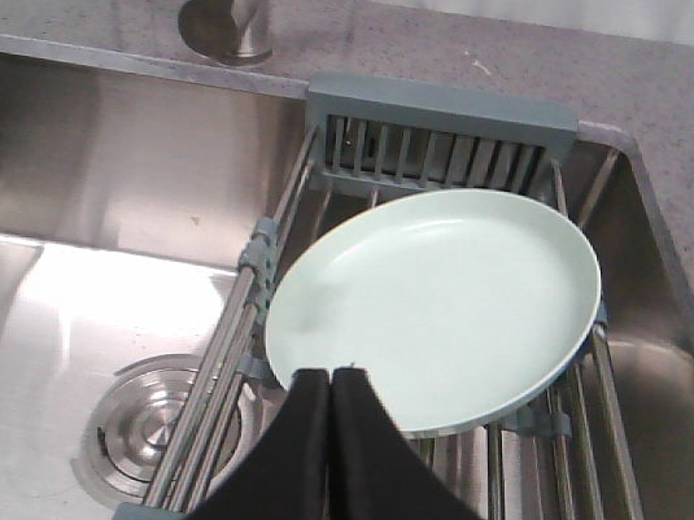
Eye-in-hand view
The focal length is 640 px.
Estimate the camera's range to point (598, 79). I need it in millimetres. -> 524 mm
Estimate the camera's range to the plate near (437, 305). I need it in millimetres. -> 373 mm
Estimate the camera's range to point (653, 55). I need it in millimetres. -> 566 mm
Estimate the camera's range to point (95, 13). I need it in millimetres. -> 549 mm
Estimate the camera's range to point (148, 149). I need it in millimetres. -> 524 mm
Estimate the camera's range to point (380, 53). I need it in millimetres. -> 538 mm
